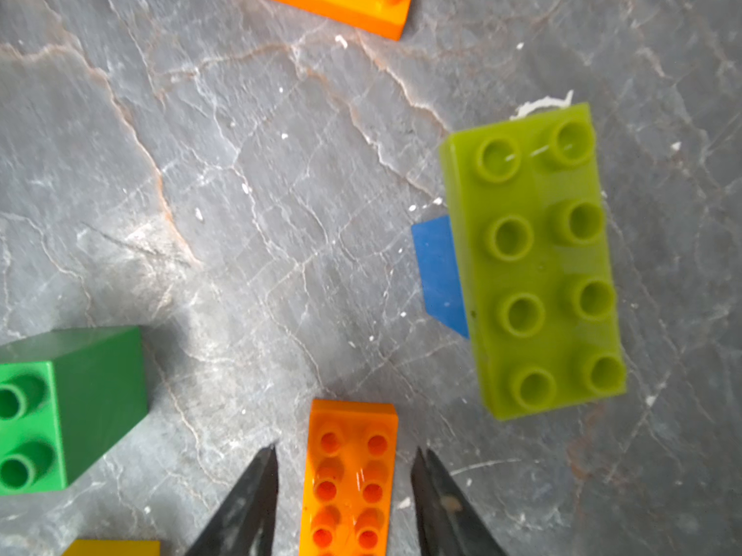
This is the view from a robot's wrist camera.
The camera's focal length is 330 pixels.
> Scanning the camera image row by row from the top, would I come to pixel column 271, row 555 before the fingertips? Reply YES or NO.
NO
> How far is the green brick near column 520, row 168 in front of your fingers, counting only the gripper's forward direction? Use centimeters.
1.1 cm
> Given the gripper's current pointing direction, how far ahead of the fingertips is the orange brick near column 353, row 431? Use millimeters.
17 mm
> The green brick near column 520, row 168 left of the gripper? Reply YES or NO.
NO
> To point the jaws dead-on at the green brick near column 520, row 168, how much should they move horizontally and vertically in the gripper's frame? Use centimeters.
right 3.6 cm and up 7.6 cm
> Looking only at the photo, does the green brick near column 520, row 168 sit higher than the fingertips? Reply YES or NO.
YES
